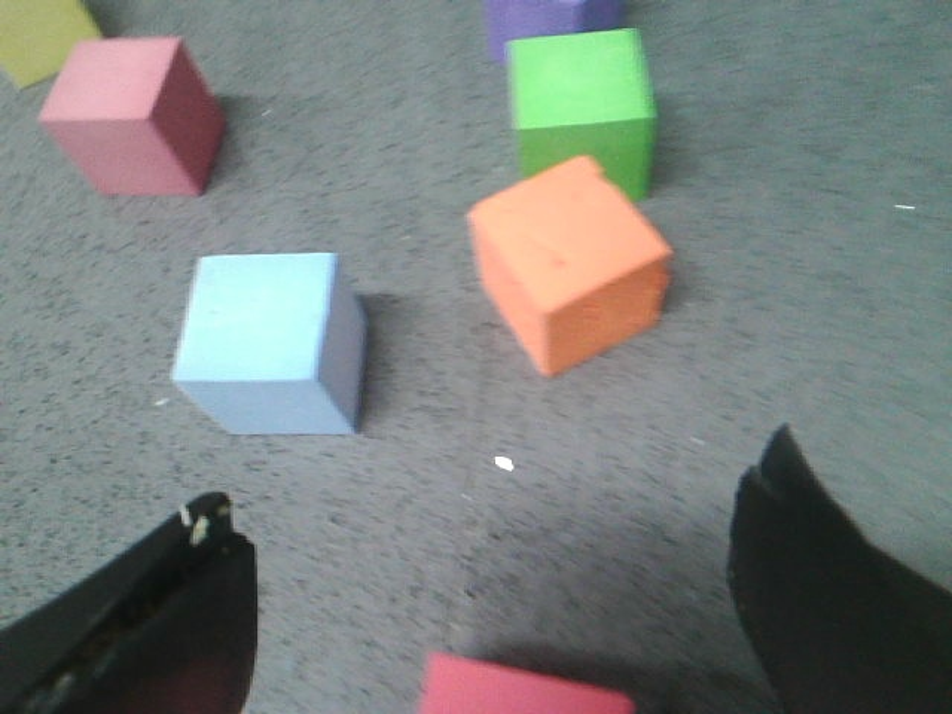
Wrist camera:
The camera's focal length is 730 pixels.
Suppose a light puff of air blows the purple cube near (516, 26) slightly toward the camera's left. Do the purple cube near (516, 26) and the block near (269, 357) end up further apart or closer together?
Closer together

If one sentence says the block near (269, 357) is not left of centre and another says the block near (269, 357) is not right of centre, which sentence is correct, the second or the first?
The second

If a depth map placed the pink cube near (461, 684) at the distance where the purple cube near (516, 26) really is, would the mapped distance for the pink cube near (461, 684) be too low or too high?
Too high

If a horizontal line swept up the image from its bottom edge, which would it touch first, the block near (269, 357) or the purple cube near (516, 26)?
The block

